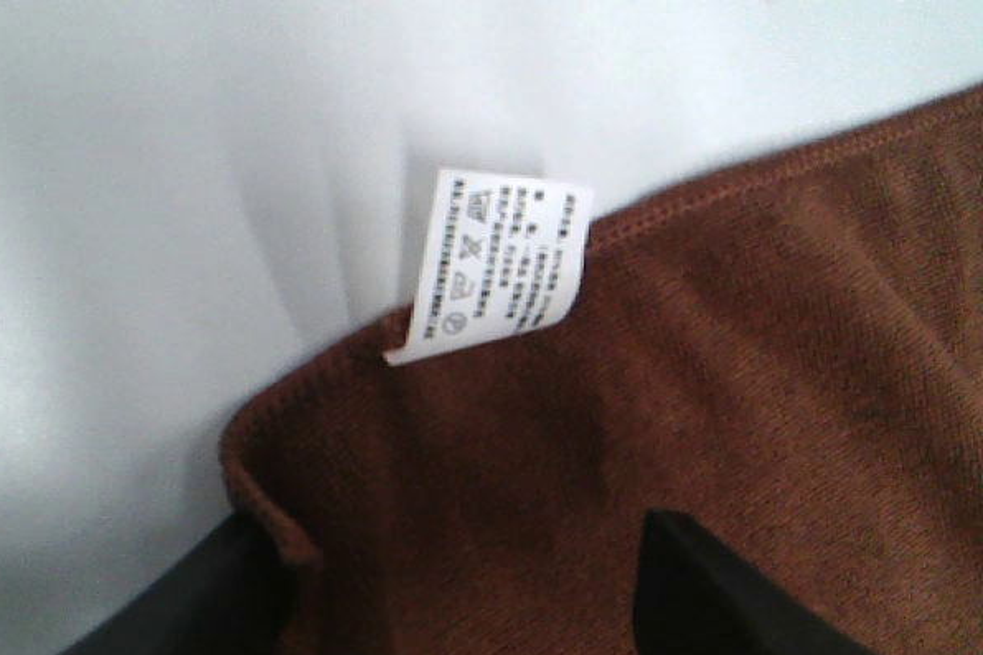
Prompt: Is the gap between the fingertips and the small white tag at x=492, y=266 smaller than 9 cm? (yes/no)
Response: yes

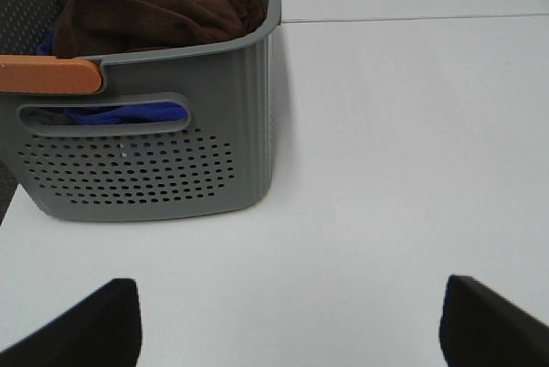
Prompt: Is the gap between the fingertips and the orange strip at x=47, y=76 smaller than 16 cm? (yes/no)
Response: no

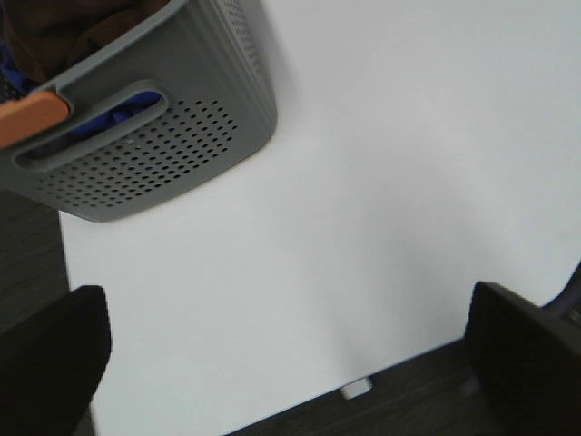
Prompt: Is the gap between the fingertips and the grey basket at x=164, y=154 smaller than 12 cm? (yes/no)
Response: no

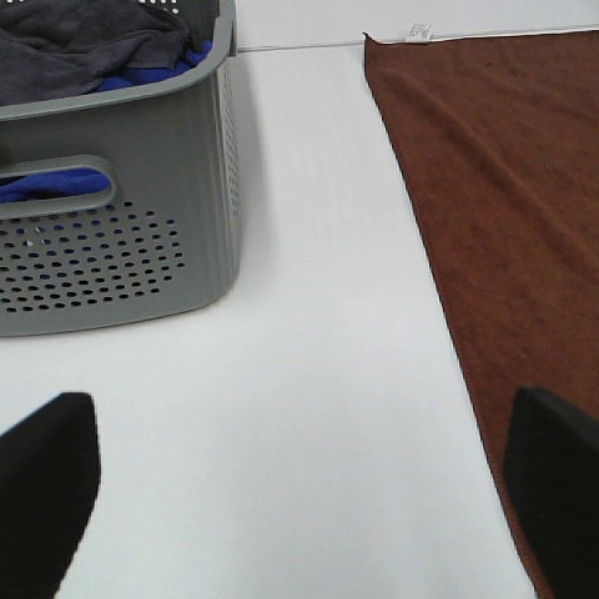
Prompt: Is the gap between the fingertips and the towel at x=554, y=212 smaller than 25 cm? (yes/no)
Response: no

